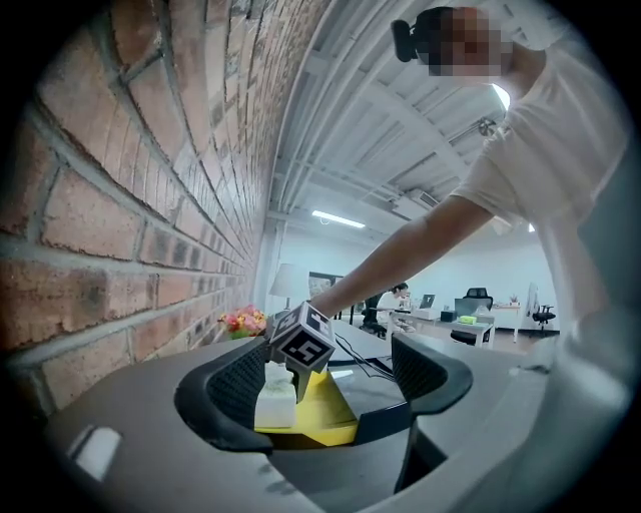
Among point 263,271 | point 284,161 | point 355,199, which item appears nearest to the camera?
point 284,161

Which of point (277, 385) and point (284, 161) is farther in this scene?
point (284, 161)

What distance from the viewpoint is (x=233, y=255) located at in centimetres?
68.2

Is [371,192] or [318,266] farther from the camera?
[318,266]

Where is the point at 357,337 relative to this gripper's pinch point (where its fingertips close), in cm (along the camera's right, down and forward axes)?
(18.4, 38.3, 66.0)

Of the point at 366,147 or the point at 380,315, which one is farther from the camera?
the point at 380,315

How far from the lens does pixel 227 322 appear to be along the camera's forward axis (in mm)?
324

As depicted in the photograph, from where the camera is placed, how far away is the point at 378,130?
1.510m

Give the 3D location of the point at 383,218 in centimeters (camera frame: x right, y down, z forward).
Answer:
(147.0, -94.4, 345.5)

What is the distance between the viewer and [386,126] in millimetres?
1424

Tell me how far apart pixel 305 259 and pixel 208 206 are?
11.914 ft

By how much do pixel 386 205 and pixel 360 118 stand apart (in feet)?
6.077

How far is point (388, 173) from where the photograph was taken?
86.34 inches

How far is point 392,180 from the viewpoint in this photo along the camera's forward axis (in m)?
2.356

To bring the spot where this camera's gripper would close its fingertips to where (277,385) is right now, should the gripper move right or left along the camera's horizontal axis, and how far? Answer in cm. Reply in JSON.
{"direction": "left", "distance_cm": 8.7}

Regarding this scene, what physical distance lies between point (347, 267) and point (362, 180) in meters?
2.488

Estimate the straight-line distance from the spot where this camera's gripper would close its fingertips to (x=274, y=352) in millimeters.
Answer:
153

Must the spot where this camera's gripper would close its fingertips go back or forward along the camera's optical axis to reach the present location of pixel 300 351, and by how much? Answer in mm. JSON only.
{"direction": "forward", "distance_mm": 83}

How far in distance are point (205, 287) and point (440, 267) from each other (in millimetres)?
5069

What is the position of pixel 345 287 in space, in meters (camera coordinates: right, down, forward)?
(0.044, 0.056, 0.285)

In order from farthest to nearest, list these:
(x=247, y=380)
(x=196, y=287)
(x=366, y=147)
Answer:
(x=366, y=147)
(x=196, y=287)
(x=247, y=380)

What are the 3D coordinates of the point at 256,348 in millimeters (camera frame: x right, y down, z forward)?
(-37, 51, 75)

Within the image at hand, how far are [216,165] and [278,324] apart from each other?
1.153 ft

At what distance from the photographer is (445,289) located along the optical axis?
138.35 inches

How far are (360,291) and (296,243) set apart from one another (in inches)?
144.78

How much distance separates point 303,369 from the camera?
230 millimetres

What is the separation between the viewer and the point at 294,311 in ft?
0.749
